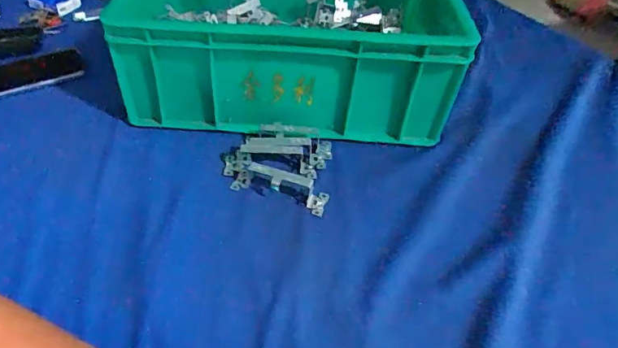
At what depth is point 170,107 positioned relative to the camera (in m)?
0.535

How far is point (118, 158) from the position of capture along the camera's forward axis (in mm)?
548

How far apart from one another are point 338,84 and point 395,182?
0.417 ft

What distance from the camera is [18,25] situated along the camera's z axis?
68.4cm

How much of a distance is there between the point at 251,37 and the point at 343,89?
0.400 feet

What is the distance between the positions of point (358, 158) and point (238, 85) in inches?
6.53

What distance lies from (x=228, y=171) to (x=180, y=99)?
10.7cm

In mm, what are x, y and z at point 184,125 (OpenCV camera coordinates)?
(-157, -61, 550)

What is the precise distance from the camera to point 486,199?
511 mm

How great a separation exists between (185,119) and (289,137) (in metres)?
0.135

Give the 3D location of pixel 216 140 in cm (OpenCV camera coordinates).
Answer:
(-11.5, -4.2, 54.8)

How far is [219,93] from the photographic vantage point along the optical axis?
52.0cm

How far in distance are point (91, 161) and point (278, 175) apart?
0.255m

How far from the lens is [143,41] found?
458mm

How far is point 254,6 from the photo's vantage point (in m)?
0.620

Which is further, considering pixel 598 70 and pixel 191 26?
pixel 598 70

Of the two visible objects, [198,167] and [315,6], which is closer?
[198,167]

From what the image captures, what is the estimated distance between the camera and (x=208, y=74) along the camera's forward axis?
1.638ft

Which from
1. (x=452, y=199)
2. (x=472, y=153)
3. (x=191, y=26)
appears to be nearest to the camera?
(x=191, y=26)

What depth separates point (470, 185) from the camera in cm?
52.5

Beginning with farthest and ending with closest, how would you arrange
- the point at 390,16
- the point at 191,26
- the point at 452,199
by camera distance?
the point at 390,16 > the point at 452,199 > the point at 191,26

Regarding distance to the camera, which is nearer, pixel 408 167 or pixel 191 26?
pixel 191 26

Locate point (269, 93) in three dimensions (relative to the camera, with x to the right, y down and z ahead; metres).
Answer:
(-0.047, -0.095, 0.523)
